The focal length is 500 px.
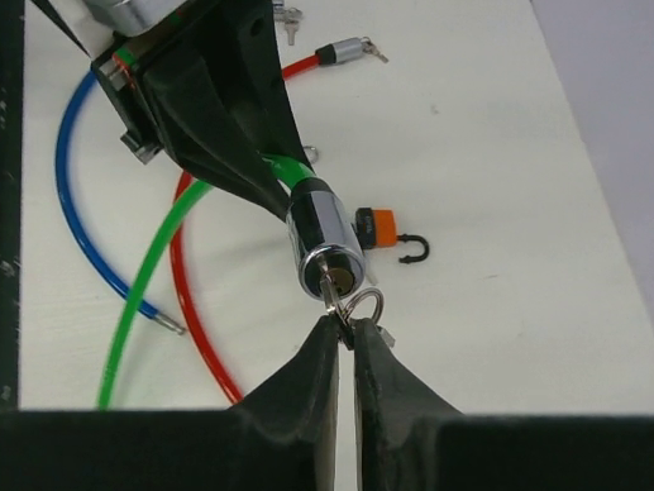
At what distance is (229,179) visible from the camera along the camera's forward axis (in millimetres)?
270

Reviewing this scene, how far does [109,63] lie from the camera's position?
18.7 centimetres

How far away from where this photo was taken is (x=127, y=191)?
562 mm

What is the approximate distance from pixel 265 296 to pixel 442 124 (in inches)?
12.79

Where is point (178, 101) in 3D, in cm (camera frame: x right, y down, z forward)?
(-5.6, -5.4, 19.3)

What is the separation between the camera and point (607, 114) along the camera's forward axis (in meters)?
0.618

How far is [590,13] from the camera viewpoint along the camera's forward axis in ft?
2.073

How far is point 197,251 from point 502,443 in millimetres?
536

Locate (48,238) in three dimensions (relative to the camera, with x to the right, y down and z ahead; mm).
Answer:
(-293, -7, 532)

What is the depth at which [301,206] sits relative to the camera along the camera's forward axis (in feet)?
0.585

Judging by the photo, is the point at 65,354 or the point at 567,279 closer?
the point at 65,354

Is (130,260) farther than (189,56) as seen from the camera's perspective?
Yes

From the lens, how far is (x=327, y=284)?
14.9cm

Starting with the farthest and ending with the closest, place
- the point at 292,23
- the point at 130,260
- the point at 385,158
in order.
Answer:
the point at 292,23
the point at 385,158
the point at 130,260

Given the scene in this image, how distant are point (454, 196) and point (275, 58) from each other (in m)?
0.432

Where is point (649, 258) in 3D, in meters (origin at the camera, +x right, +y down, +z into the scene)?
(0.389, 0.016, 0.575)

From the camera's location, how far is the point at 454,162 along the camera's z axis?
63.0cm

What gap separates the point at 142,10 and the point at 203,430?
0.443ft

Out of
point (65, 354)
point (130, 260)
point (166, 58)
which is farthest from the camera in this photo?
point (130, 260)

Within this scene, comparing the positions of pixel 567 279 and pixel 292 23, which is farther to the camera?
pixel 292 23

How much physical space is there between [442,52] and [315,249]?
628 mm

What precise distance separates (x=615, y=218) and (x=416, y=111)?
29.3 cm

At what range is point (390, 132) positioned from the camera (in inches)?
25.00
